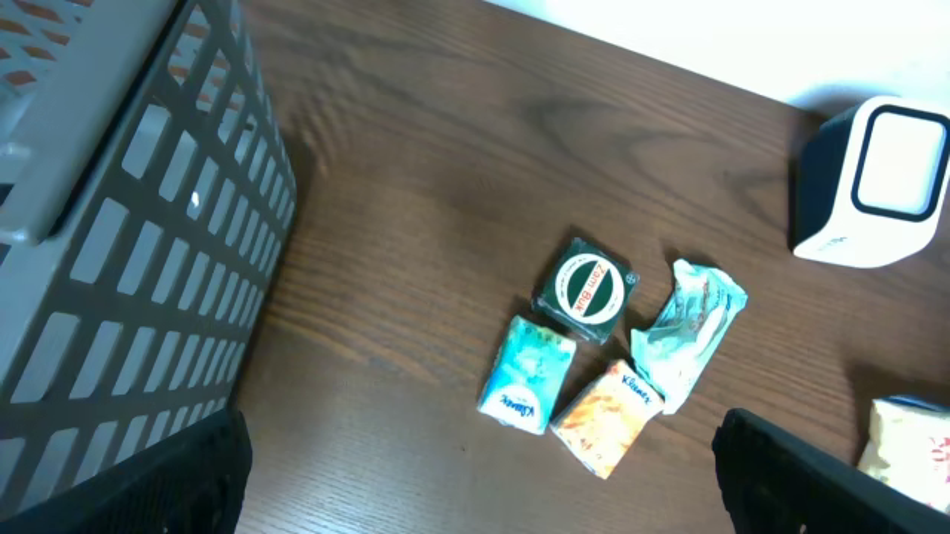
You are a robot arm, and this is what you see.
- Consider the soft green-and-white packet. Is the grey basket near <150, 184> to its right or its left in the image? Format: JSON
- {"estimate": "left"}
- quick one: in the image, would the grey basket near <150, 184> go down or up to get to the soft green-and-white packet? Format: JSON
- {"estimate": "down"}
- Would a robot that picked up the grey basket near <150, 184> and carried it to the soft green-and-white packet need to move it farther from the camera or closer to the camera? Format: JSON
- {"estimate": "farther"}
